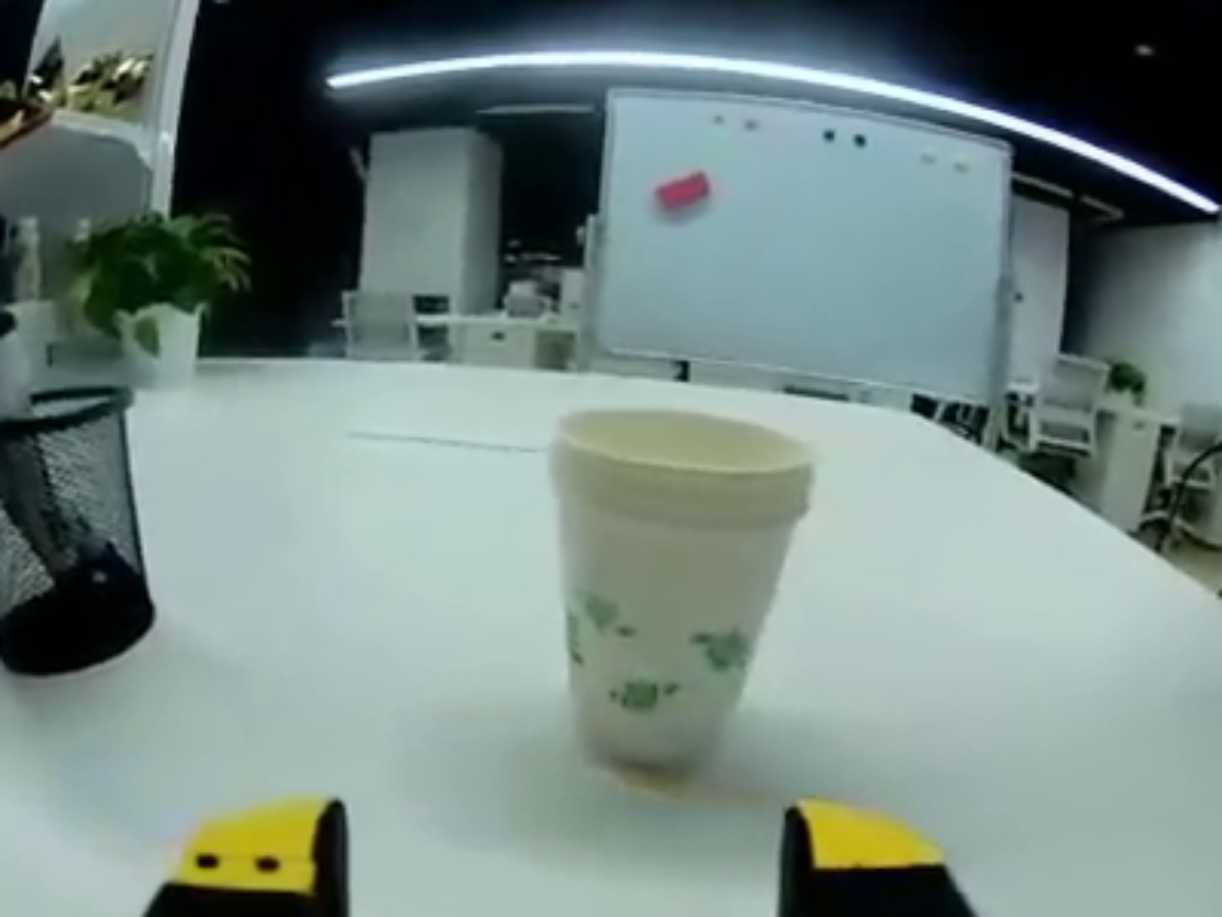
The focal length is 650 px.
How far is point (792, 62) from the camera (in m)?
3.213
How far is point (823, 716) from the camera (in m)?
0.203
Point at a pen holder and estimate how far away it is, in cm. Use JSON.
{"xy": [41, 478], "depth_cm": 16.7}
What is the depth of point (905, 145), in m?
1.056
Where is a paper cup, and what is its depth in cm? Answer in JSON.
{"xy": [679, 502], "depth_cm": 14.3}
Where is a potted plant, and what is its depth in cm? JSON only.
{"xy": [151, 273], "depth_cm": 81.0}
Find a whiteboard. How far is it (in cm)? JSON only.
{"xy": [841, 255], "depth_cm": 116.3}
